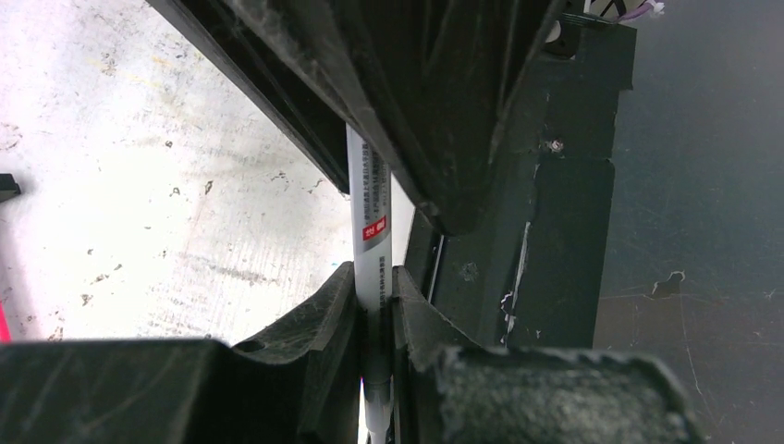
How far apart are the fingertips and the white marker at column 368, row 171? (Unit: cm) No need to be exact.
6 centimetres.
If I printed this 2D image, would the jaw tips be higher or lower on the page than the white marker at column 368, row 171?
Lower.
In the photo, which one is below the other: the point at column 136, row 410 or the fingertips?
The point at column 136, row 410.
